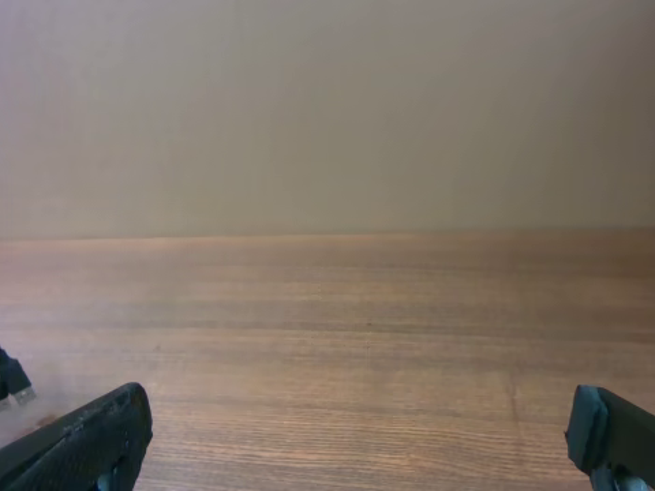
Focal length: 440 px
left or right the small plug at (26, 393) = left
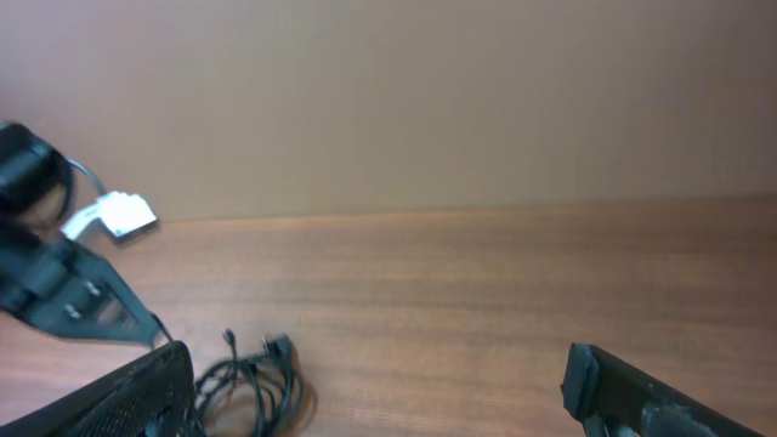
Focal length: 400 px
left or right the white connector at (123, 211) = left
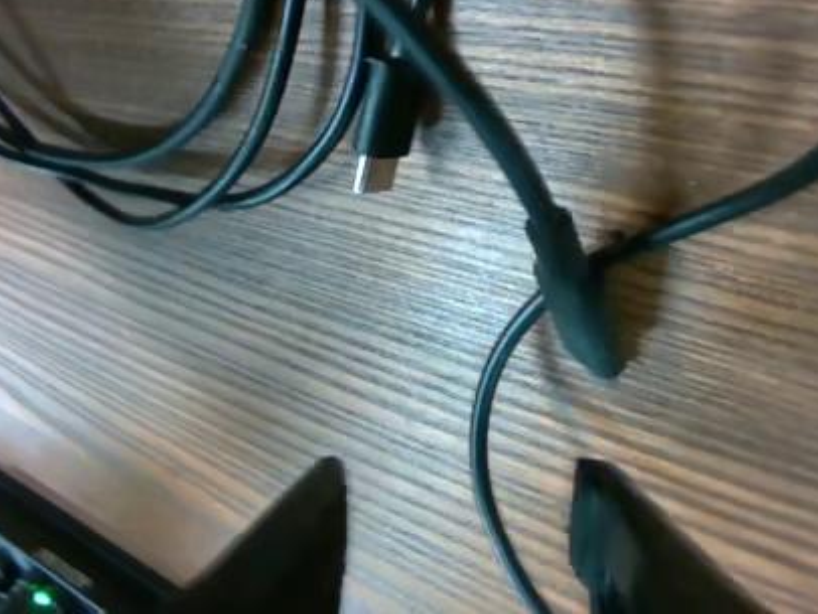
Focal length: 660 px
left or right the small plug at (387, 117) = left
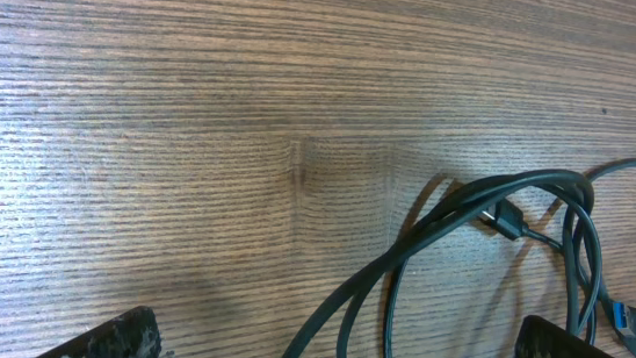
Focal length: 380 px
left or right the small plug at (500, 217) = right
